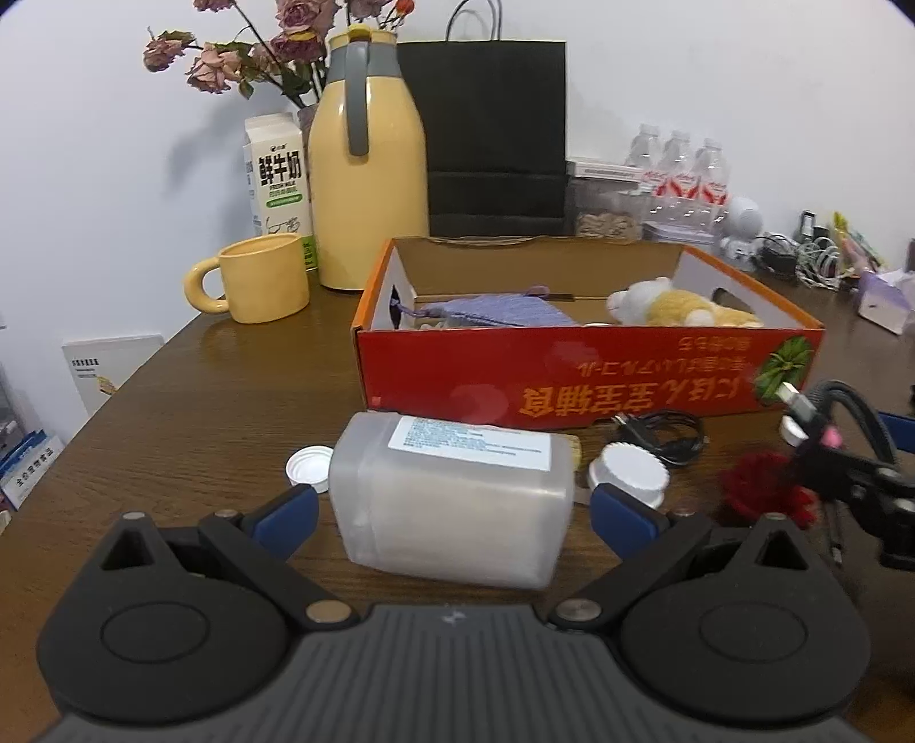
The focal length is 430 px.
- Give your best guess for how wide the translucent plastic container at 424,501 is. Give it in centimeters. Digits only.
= 8.1
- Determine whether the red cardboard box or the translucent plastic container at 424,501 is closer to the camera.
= translucent plastic container
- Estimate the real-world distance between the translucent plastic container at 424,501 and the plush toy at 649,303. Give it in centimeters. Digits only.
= 22.9
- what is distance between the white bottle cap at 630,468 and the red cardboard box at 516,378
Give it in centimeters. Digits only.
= 7.7
